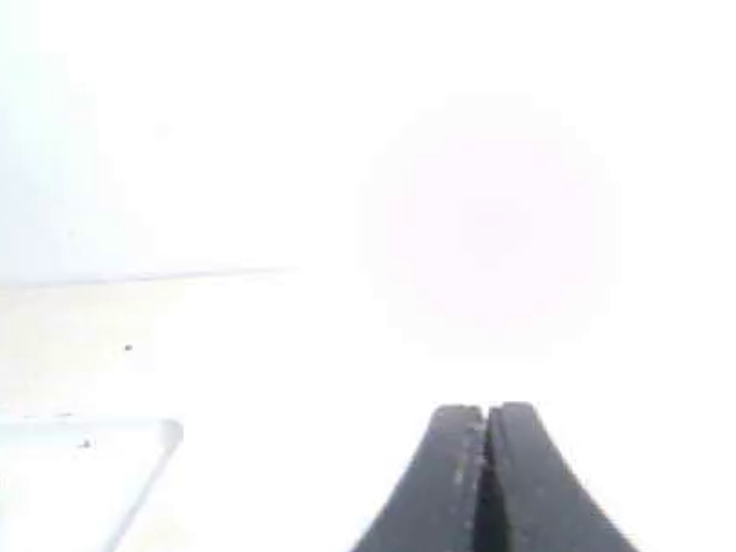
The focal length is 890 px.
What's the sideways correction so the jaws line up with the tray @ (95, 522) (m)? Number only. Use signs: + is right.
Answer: -0.185
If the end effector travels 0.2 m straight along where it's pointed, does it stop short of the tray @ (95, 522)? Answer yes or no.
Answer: yes
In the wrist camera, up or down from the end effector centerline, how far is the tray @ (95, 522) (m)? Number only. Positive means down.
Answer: 0.223
